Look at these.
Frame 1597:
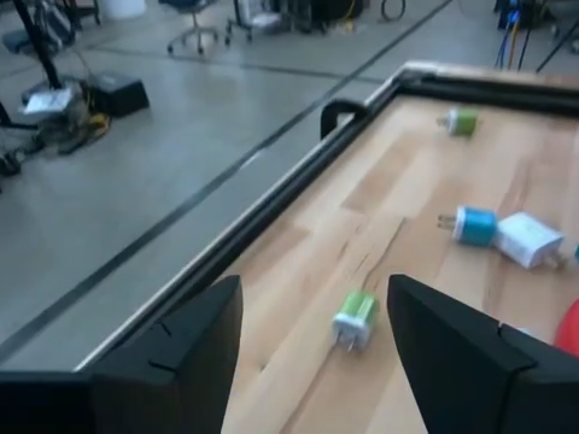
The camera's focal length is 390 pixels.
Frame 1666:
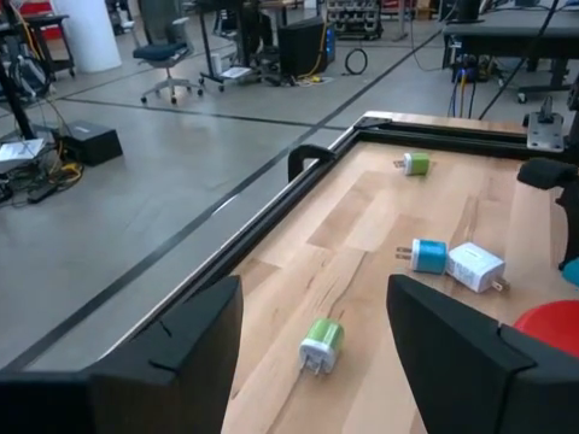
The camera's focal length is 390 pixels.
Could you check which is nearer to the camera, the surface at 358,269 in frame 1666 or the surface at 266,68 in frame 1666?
the surface at 358,269 in frame 1666
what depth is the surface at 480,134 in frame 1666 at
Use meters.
~0.70 m
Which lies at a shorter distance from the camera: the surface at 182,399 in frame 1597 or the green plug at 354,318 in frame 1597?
the surface at 182,399 in frame 1597
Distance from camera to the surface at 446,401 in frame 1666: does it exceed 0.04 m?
yes
